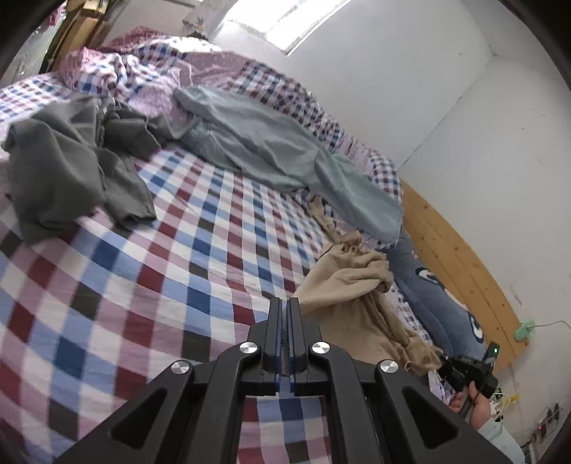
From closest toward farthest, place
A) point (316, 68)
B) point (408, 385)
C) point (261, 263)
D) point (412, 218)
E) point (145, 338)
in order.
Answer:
point (408, 385) < point (145, 338) < point (261, 263) < point (316, 68) < point (412, 218)

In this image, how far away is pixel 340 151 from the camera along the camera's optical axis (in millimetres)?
905

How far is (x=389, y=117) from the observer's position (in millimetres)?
1198

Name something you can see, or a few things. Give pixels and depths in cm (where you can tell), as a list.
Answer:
- tan garment [343,296]
- wooden headboard [460,264]: 86.2 cm

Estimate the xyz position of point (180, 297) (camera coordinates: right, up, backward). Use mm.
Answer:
(-91, -45, -181)

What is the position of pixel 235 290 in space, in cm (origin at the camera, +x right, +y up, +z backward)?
(-5.2, -4.8, -24.2)

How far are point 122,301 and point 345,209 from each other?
77.5 cm

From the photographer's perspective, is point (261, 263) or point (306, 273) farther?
point (306, 273)

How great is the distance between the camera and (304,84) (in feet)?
3.317

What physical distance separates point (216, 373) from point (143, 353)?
113 millimetres

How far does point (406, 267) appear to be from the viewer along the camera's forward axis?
2.890 ft

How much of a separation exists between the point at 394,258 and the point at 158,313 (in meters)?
1.018

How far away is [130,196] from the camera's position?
22.2 centimetres

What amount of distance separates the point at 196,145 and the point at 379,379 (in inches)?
21.02

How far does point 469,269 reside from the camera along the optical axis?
0.810 m

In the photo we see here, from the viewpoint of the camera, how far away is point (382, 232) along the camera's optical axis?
0.814 metres

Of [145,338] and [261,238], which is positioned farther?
[261,238]

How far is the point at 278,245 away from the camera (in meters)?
0.397
